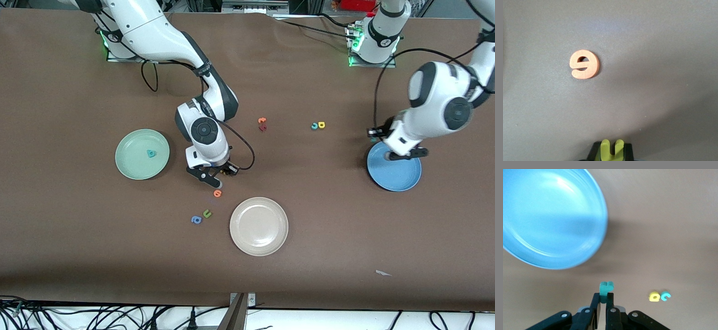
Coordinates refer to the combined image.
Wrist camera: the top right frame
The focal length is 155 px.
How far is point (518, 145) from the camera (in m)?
0.162
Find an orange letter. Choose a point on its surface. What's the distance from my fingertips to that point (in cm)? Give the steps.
Where the fingertips would meet: pixel (613, 152), depth ≈ 16.4 cm
Orange letter: pixel (584, 64), depth ≈ 13.7 cm
Forward = object depth - fingertip depth = 13.7 - 16.4 = -2.7 cm
Right of the fingertips ≈ -2.4 cm
Down from the fingertips ≈ -8.8 cm
Total distance = √(forward² + right² + down²) = √((-2.7)² + (-2.4)² + (-8.8)²) = 9.5 cm
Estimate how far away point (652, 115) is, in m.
0.151
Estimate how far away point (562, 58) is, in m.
0.146
